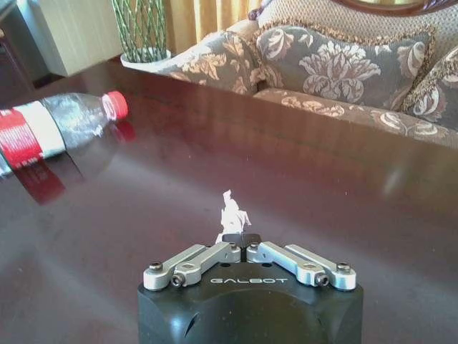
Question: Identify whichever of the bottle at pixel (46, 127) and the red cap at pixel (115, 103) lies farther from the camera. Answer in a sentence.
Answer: Of the bottle at pixel (46, 127) and the red cap at pixel (115, 103), the one farther from the camera is the red cap.

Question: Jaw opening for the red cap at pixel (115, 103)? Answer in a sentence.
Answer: From the image, the width of the red cap at pixel (115, 103) is estimated at 2.6 centimeters.

